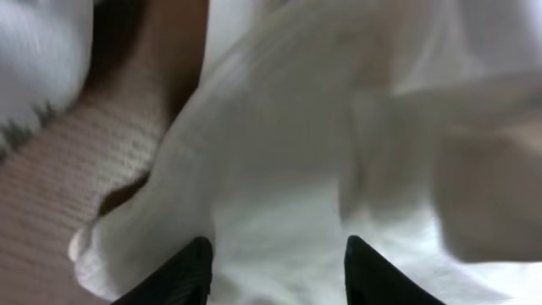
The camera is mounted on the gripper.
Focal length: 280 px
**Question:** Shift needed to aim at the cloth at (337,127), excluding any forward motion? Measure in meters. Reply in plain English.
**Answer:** Needs 0.025 meters right and 0.035 meters up to point at the cloth at (337,127).

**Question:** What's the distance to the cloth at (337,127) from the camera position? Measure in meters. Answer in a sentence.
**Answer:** The camera is 0.104 meters from the cloth at (337,127).

